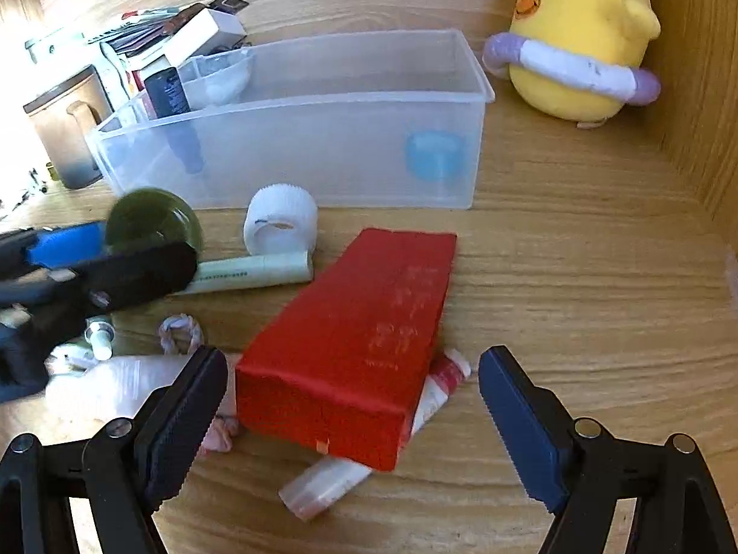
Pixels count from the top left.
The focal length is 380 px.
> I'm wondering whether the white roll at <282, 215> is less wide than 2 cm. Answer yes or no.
no
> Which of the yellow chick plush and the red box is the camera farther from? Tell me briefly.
The yellow chick plush is farther.
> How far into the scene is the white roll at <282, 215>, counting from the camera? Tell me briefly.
Close to 18 cm.
